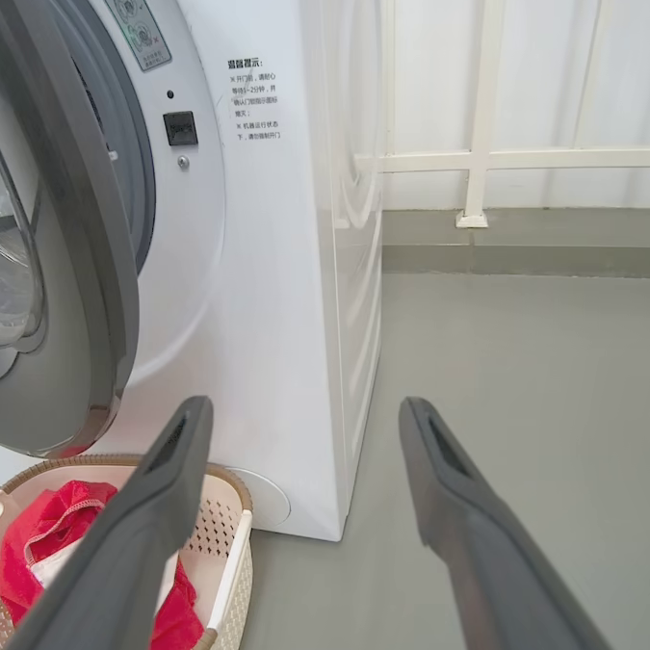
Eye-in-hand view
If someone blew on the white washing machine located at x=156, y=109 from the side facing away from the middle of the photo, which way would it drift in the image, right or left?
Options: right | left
right
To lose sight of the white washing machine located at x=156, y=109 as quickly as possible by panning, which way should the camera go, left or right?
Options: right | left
right
